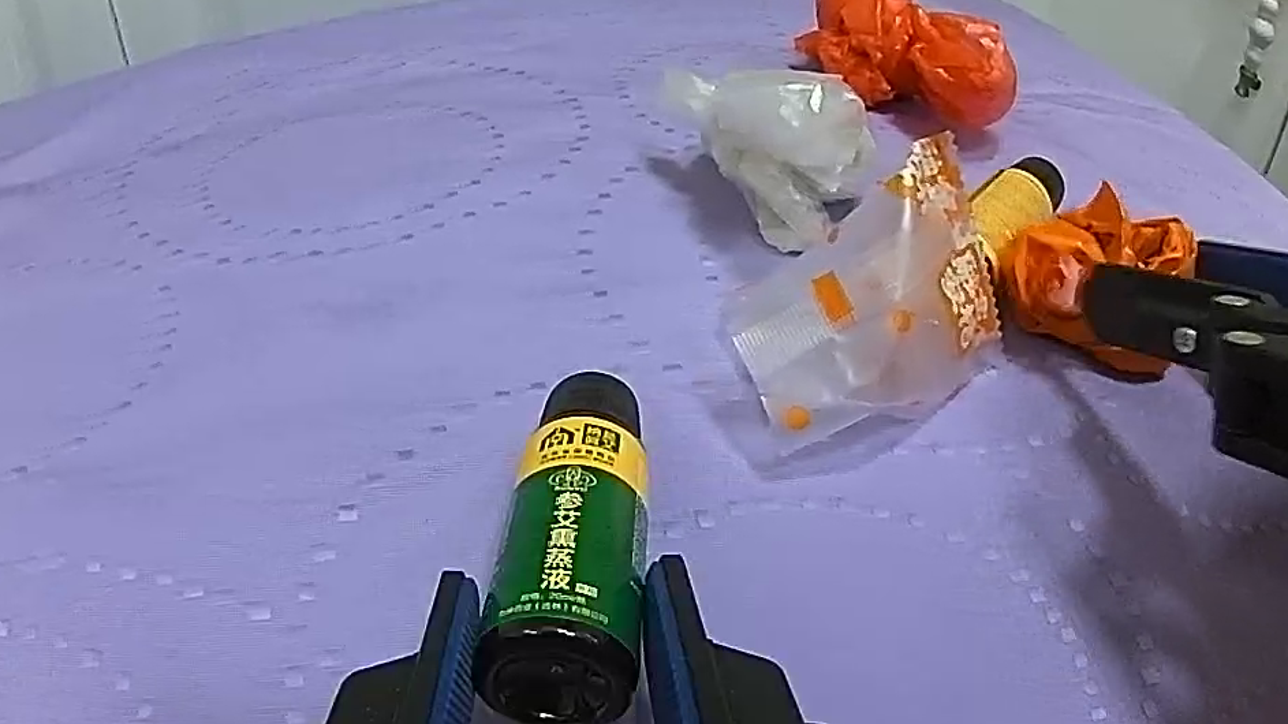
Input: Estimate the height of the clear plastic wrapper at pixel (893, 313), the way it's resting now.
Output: Approx. 1.7 inches.
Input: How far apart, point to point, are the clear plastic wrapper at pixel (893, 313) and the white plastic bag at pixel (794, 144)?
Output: Approx. 2.7 inches.
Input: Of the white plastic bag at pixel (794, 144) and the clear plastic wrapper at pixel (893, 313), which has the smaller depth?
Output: The clear plastic wrapper.
